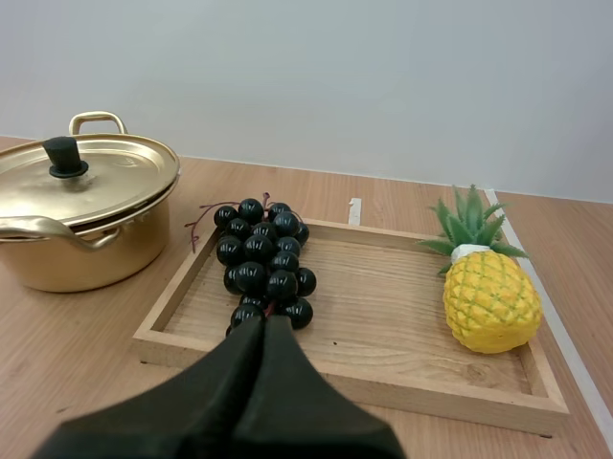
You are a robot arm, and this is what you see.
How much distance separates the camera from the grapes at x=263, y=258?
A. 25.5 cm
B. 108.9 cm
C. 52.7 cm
A
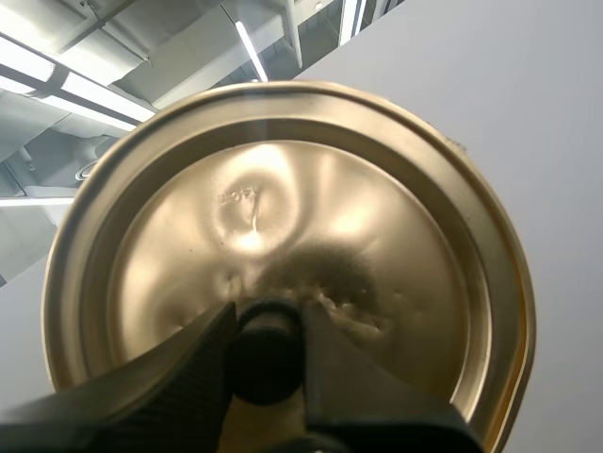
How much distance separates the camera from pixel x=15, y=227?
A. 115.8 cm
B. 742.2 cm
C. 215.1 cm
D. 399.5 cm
C
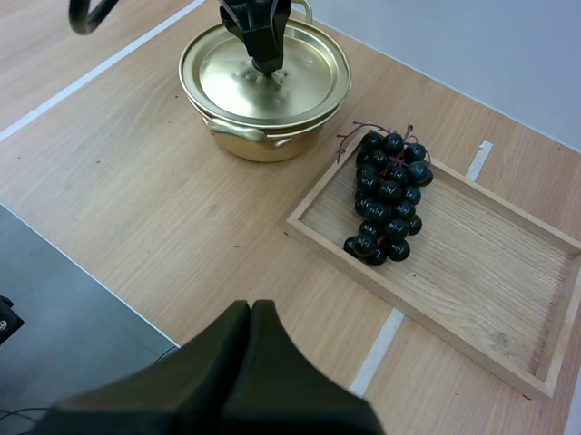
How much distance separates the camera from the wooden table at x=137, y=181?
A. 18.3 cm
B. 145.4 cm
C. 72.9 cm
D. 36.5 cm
D
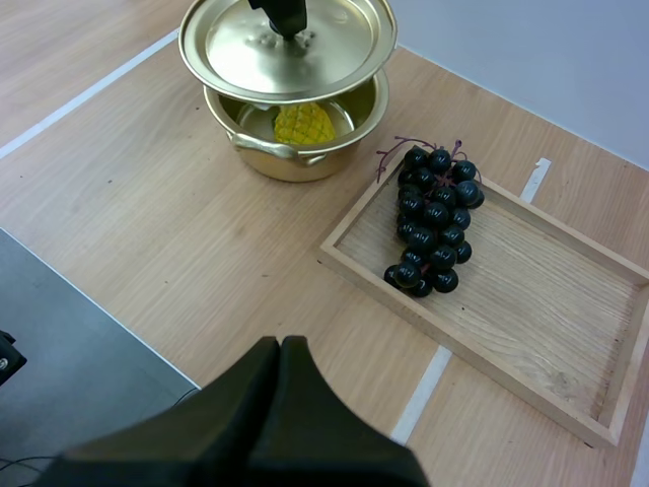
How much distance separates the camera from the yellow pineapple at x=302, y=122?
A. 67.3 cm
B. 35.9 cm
B
